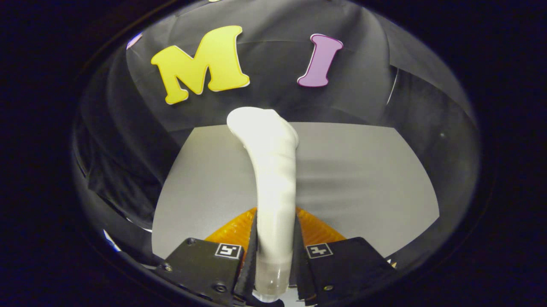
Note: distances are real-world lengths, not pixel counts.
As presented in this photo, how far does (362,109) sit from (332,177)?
56.3 centimetres

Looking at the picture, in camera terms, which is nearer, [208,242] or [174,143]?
[208,242]

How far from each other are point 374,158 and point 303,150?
0.418 feet

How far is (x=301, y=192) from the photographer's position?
0.158 m

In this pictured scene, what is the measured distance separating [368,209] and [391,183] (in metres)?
0.073

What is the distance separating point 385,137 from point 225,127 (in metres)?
0.347

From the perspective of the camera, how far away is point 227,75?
38.4 cm

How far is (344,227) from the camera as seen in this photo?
120 millimetres

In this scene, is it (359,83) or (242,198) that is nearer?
(242,198)

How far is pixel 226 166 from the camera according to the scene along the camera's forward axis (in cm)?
18.7

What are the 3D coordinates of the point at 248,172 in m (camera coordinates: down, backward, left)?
(0.026, -0.182, 0.039)

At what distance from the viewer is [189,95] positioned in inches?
16.32

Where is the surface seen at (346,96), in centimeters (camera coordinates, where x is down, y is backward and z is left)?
(-30.3, -49.7, -30.6)

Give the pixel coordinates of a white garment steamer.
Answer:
(273,179)

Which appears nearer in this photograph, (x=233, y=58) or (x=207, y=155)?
(x=207, y=155)

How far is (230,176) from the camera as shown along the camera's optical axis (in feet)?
0.575

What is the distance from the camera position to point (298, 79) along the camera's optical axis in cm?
44.8

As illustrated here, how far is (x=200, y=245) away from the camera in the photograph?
55 mm
